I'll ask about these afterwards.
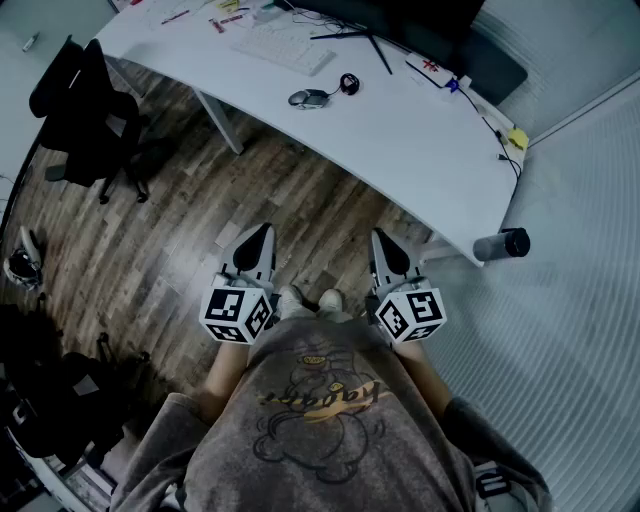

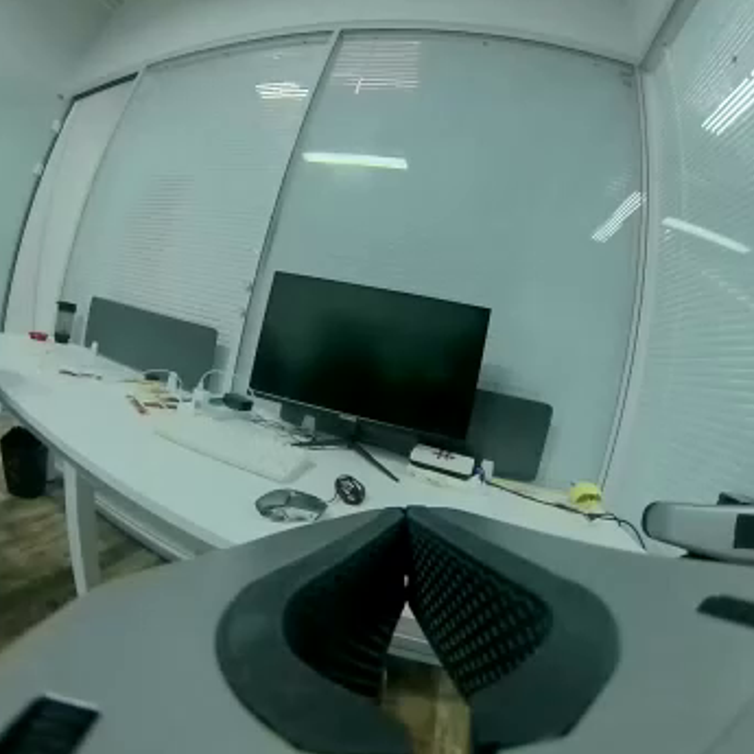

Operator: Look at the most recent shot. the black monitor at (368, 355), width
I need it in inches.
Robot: about 13.4 in
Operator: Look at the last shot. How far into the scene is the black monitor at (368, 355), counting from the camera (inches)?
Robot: about 33.7 in
